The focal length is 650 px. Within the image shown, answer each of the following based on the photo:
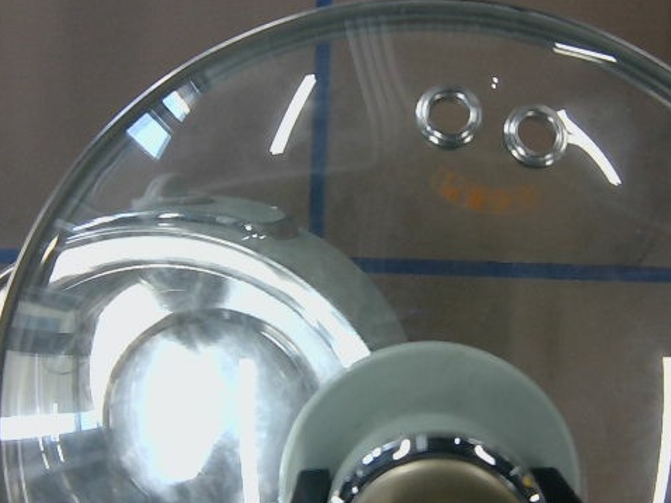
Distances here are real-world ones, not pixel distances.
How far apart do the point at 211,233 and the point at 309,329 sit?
0.172 feet

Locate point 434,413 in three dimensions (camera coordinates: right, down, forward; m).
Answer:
(0.023, 0.038, 0.150)

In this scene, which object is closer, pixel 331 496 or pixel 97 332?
pixel 331 496

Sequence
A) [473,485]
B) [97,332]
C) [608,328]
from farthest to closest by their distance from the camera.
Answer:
1. [608,328]
2. [97,332]
3. [473,485]

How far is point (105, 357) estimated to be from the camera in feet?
0.688

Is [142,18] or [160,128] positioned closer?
[160,128]

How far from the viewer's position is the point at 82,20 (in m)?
0.421

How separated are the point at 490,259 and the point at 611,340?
3.57 inches

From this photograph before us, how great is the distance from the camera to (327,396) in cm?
15.3

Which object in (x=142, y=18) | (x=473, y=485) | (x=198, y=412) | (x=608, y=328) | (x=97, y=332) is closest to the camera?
(x=473, y=485)

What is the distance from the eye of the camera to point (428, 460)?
131 millimetres

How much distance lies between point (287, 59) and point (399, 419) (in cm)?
10.7

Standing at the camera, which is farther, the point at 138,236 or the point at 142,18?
the point at 142,18

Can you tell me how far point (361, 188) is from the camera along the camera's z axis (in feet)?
1.273

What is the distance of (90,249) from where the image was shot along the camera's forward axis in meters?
0.197

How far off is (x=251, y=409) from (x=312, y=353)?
29 mm

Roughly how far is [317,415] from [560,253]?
27.5 centimetres

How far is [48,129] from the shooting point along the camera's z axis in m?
0.430

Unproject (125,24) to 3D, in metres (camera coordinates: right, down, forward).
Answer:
(-0.131, -0.142, 0.418)

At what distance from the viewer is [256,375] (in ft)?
0.781

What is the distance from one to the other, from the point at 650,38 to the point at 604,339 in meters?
0.186

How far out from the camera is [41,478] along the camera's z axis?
0.202 metres

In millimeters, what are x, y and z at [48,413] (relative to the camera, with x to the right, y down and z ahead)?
(-86, 49, 202)
